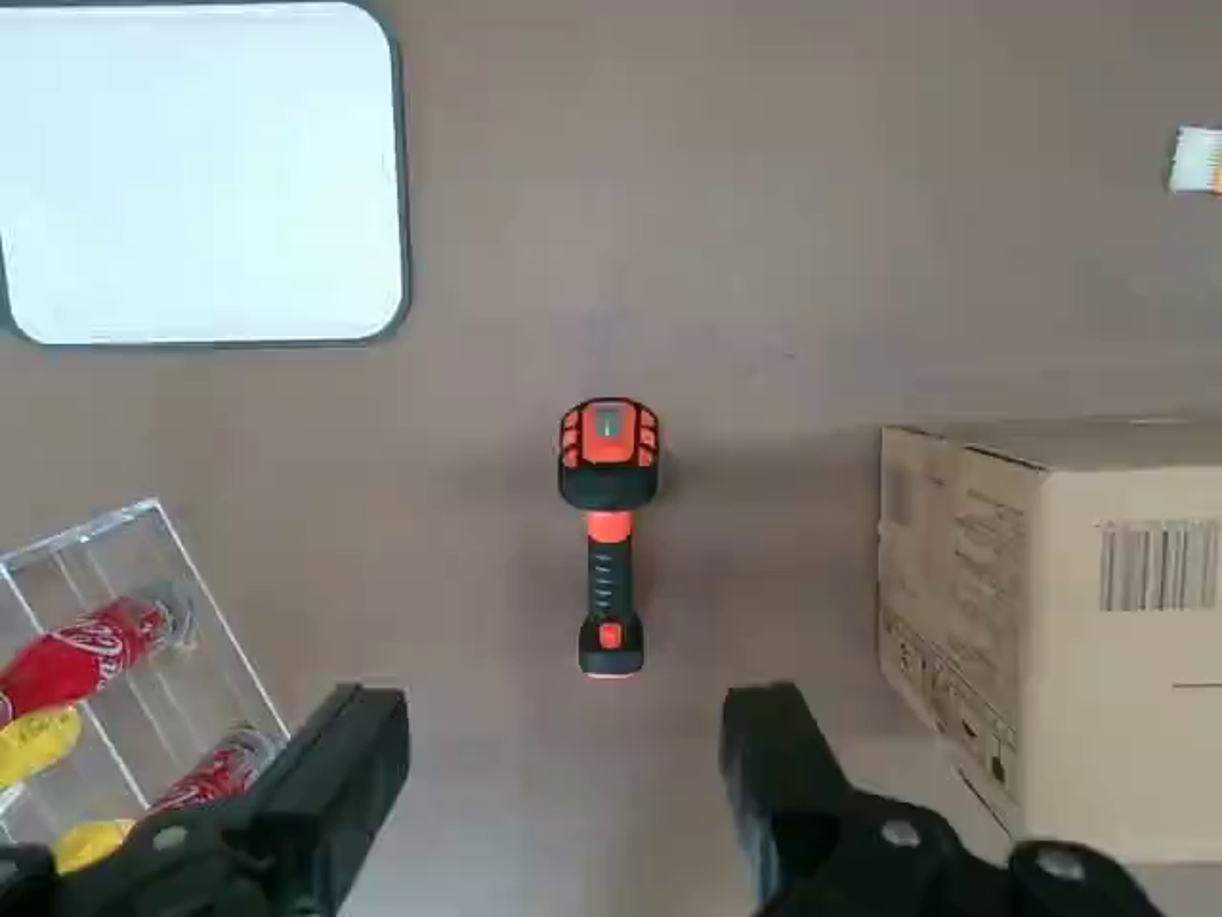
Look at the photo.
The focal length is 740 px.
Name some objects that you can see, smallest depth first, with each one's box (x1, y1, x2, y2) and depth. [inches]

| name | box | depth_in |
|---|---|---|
| brown cardboard box | [878, 420, 1222, 862] | 13.8 |
| red soda bottle | [0, 583, 191, 728] | 18.9 |
| orange black flashlight | [558, 399, 661, 676] | 19.4 |
| white board | [0, 2, 409, 344] | 21.6 |
| red soda bottle | [145, 726, 275, 818] | 22.5 |
| clear plastic organizer | [0, 499, 288, 844] | 24.1 |

